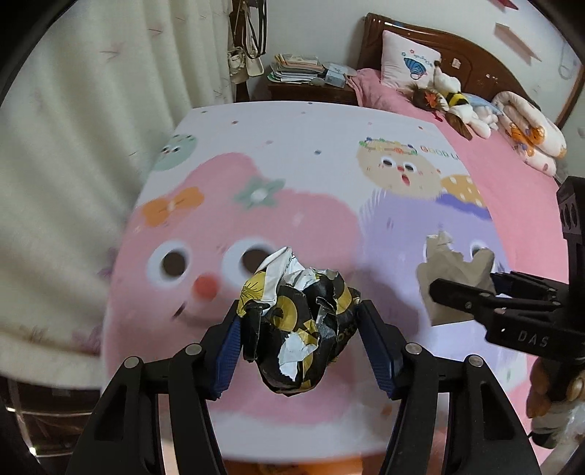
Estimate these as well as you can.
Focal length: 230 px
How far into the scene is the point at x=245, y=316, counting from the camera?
9.8 cm.
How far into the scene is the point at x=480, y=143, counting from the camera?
77.3 cm.
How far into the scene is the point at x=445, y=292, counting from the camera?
13.8 cm.
